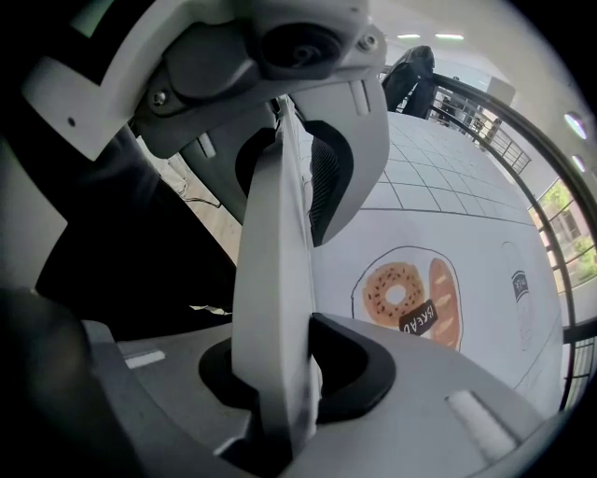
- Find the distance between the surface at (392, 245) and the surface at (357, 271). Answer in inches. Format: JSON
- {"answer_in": 2.0}
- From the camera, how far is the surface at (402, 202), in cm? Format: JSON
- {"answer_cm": 15.7}
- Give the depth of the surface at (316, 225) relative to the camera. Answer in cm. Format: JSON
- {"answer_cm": 9.7}
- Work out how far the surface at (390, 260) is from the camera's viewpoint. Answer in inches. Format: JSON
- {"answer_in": 4.9}
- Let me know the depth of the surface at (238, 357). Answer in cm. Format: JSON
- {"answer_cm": 3.9}
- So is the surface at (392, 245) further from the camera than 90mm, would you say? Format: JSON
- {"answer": true}
